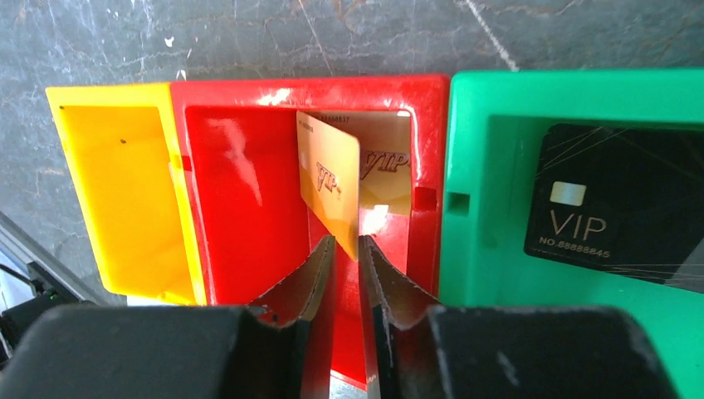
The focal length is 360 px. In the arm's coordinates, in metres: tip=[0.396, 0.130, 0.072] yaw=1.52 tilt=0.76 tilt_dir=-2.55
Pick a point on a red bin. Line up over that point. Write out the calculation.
Red bin: at (260, 232)
Spot straight below the gripper: (392, 210)
Error right in the picture ~ -0.066 m
Error up in the picture ~ -0.015 m
Picture right, in the arm's axes = (cos(yaw), sin(yaw)) = (cos(1.52), sin(1.52)) = (0.051, 0.999)
Picture up, in the arm's axes = (-sin(yaw), cos(yaw)) = (-0.999, 0.051)
Move = error right * picture right + error up * picture up = -0.066 * (0.051, 0.999) + (-0.015) * (-0.999, 0.051) = (0.012, -0.067) m
Target = tip + move = (0.396, 0.130) + (0.012, -0.067) = (0.408, 0.063) m
Length of the move = sqrt(0.012**2 + (-0.067)**2) = 0.068 m
Lined up before the move (within 0.02 m)? 0.068 >= 0.02, so no
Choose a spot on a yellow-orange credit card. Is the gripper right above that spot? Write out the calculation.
Yellow-orange credit card: at (329, 149)
Spot straight below the gripper: (392, 210)
Error right in the picture ~ -0.017 m
Error up in the picture ~ 0.035 m
Picture right, in the arm's axes = (cos(yaw), sin(yaw)) = (cos(1.52), sin(1.52)) = (0.051, 0.999)
Picture up, in the arm's axes = (-sin(yaw), cos(yaw)) = (-0.999, 0.051)
Move = error right * picture right + error up * picture up = -0.017 * (0.051, 0.999) + 0.035 * (-0.999, 0.051) = (-0.036, -0.015) m
Target = tip + move = (0.396, 0.130) + (-0.036, -0.015) = (0.360, 0.115) m
Length of the move = sqrt((-0.036)**2 + (-0.015)**2) = 0.039 m
Lined up (within 0.02 m)? 0.039 >= 0.02, so no
